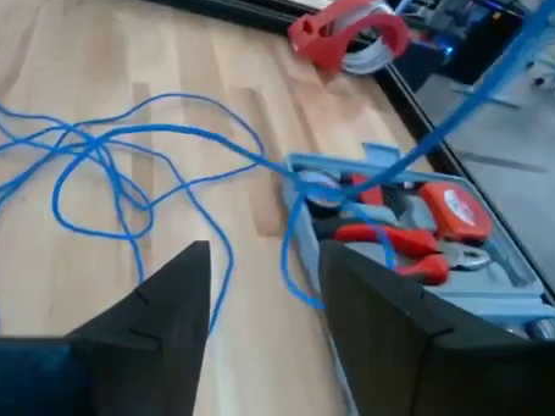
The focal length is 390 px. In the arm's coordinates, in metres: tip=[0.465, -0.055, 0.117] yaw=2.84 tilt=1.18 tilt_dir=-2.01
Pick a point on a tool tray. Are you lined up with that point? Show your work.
Tool tray: pixel (450, 239)
Spot straight below the gripper: (172, 404)
Offset right in the picture ~ 0.211 m
Offset up in the picture ~ 0.137 m
Picture right, in the arm's axes = (cos(yaw), sin(yaw)) = (cos(2.84), sin(2.84)) = (-0.955, 0.297)
Picture up, in the arm's axes = (-sin(yaw), cos(yaw)) = (-0.297, -0.955)
Move = offset right * picture right + offset up * picture up = 0.211 * (-0.955, 0.297) + 0.137 * (-0.297, -0.955) = (-0.242, -0.068) m
Target = tip + move = (0.465, -0.055) + (-0.242, -0.068) = (0.223, -0.123) m
Distance to move = sqrt((-0.242)**2 + (-0.068)**2) = 0.251 m
Lined up (within 0.02 m)? 0.251 >= 0.02, so no
